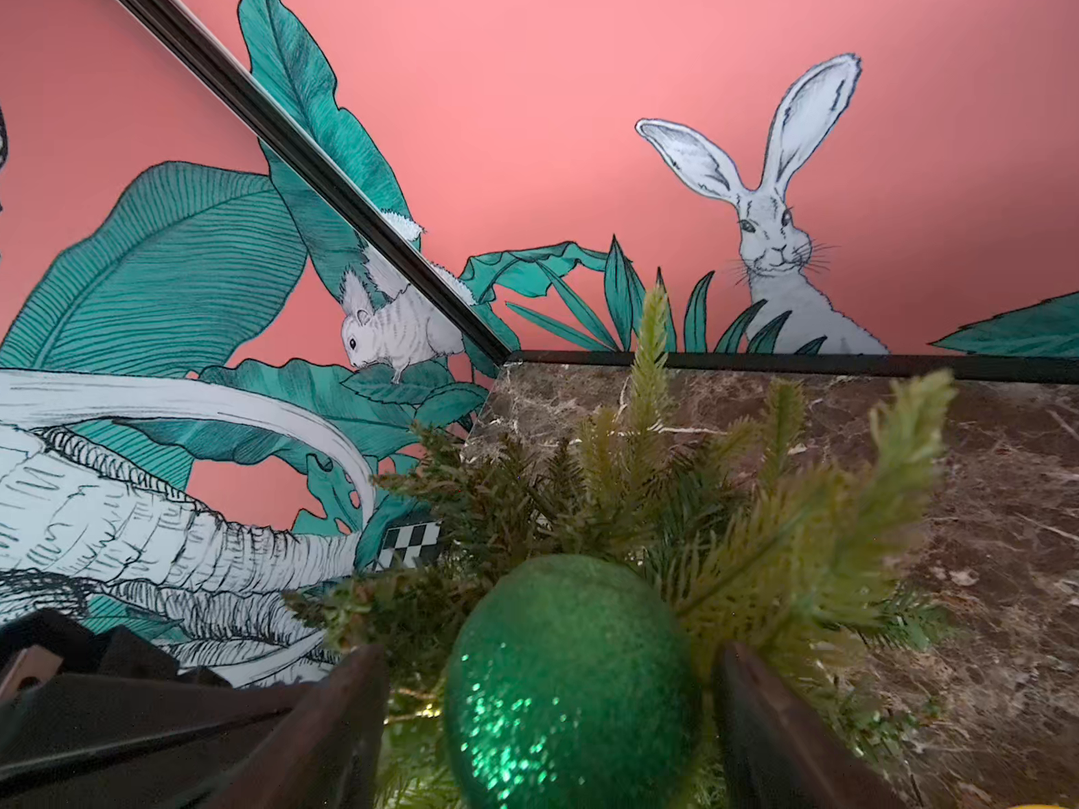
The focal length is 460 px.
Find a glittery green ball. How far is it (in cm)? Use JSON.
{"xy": [573, 687], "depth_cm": 8.6}
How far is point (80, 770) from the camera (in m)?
0.100
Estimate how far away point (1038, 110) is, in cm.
27.8
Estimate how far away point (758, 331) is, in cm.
54.8
